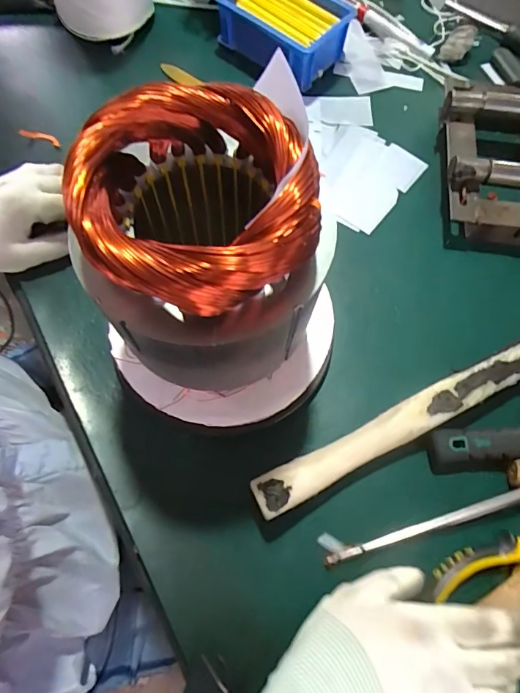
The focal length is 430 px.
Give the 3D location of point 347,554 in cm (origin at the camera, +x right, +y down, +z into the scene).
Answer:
(6.7, 15.9, 32.5)

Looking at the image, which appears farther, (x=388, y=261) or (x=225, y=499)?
(x=388, y=261)

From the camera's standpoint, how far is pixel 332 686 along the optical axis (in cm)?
24.9

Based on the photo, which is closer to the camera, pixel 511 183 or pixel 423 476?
pixel 423 476

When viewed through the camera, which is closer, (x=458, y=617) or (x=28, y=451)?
(x=458, y=617)

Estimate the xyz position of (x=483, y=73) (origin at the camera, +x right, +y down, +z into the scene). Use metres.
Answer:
(0.285, -0.349, 0.547)

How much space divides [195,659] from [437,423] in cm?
24.6

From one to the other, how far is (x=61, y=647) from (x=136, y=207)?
1.267ft

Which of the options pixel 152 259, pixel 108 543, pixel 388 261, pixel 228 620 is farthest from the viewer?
pixel 388 261

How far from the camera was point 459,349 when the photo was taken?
43.0 cm

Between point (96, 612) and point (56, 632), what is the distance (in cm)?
4.0

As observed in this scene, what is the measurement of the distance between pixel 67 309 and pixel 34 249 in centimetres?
6.1

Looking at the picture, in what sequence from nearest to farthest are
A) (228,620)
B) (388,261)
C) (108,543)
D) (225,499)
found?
(228,620) < (225,499) < (108,543) < (388,261)

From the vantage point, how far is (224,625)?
302 millimetres

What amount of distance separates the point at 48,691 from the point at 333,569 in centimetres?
26.5

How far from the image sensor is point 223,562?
1.057ft

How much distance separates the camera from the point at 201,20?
552mm

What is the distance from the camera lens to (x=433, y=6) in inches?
22.17

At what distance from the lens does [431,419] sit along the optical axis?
343mm

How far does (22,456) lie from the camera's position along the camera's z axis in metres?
0.356

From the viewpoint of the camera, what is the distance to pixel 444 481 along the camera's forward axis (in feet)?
1.165

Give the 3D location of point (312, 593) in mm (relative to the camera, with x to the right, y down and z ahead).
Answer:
(39, 182, 314)

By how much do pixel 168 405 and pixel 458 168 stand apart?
35.9 cm
